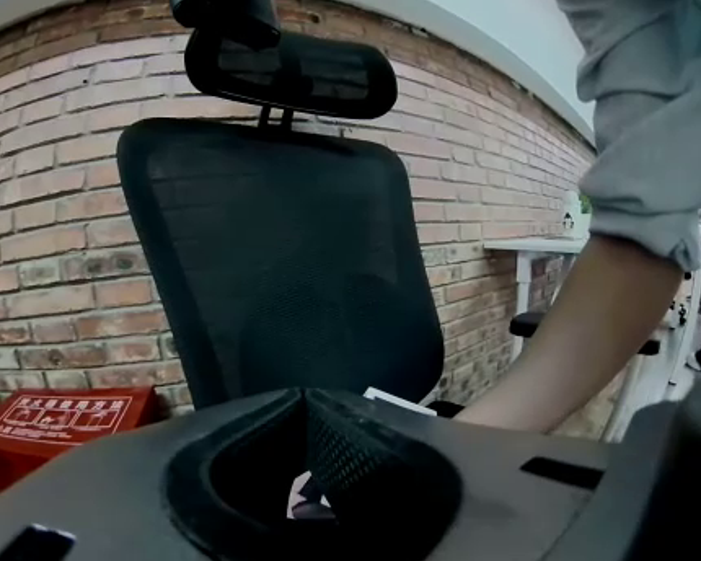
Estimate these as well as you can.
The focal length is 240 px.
Relative to the spot at (263,353), how far back does the backrest seen at (284,263) sit? Report lengths in m. Answer in a sentence. Answer: The extra depth of the backrest seen at (284,263) over the spot at (263,353) is 0.052 m.
Let me know the depth of the spot at (367,256). Report lengths in m. Answer in a sentence. Answer: The spot at (367,256) sits 0.477 m from the camera.
Tell me how far into the scene the spot at (216,278) sits, measured from the camera. Report lengths in m. Answer in a sentence. Answer: The spot at (216,278) appears at a camera distance of 0.309 m.
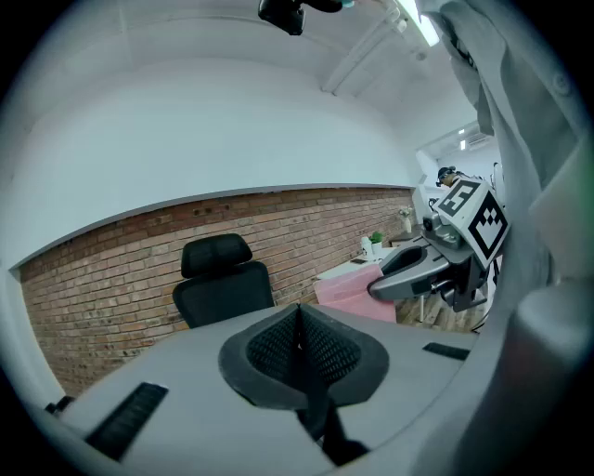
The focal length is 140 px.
Relative to the spot at (242,167), how far back does the spot at (410,188) sit? Report lengths in m. Answer in a sentence. Answer: The extra depth of the spot at (410,188) over the spot at (242,167) is 1.535 m.
Let me know the depth of the chair seen at (223,284). Report lengths in m. Answer in a sentence. Answer: The chair seen at (223,284) sits 0.804 m from the camera.
Tell me how far into the scene the spot at (350,118) sits, measured from the camera. Report lengths in m. Answer in a sentence. Answer: The spot at (350,118) appears at a camera distance of 1.650 m.
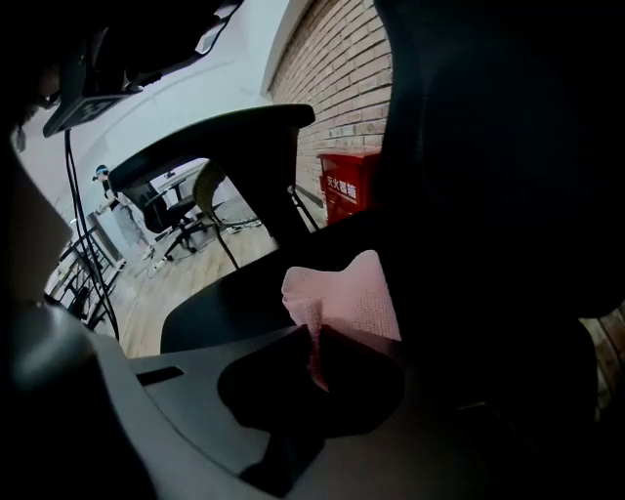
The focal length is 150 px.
Relative to the spot at (220,335), how far back does the spot at (196,261) sit? Report lengths in m. Answer in a sentence. Answer: The extra depth of the spot at (196,261) over the spot at (220,335) is 1.105 m.
Let me know the depth of the spot at (365,161). Report lengths in m. Answer in a sentence. Answer: The spot at (365,161) sits 0.371 m from the camera.
Tell me how far into the scene the spot at (193,311) sits, measured from the camera. Report lengths in m. Answer in a sentence. Answer: The spot at (193,311) appears at a camera distance of 0.149 m.
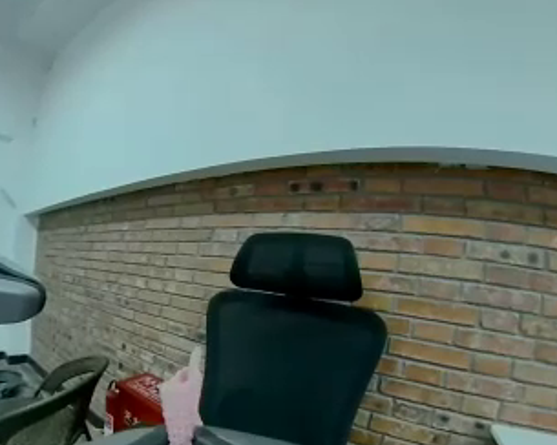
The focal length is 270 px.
Relative to the chair seen at (289,338), how far back does the spot at (181,239) sit? Report lengths in m. Answer in a sentence. Answer: The extra depth of the spot at (181,239) over the chair seen at (289,338) is 0.469 m.
Let me know the depth of the spot at (134,59). Report lengths in m. Answer in a sentence. Answer: The spot at (134,59) sits 1.688 m from the camera.
Tell me how far into the scene the spot at (274,320) sits, measured from the camera. Report lengths in m. Answer in a sentence. Answer: The spot at (274,320) appears at a camera distance of 0.924 m.
